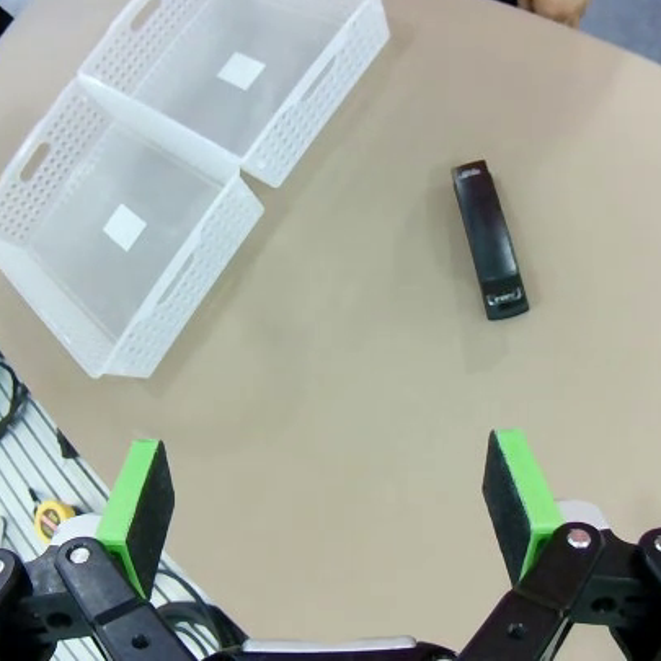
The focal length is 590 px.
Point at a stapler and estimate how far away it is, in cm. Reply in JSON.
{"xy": [490, 239], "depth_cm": 41.2}
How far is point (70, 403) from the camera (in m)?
0.56
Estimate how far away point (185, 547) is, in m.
0.47
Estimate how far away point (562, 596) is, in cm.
7.8
